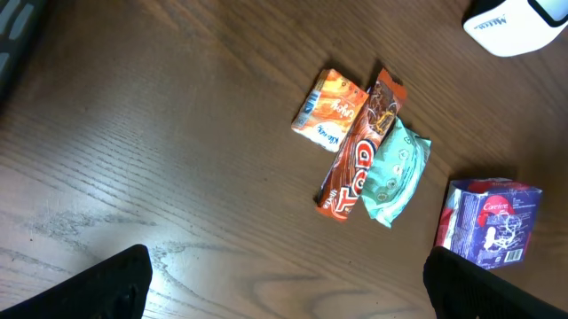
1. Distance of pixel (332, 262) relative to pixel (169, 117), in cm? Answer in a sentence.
Between pixel (169, 117) and pixel (332, 262), the distance is 26.8 cm.
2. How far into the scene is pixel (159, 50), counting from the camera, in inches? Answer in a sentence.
From the viewpoint of this photo, pixel (159, 50) is 10.3 in away.
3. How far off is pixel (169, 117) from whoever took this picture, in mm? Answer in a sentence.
Measured from the camera, pixel (169, 117) is 279 mm away.
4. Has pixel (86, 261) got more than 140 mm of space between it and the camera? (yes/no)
yes
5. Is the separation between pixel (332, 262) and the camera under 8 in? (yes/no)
no
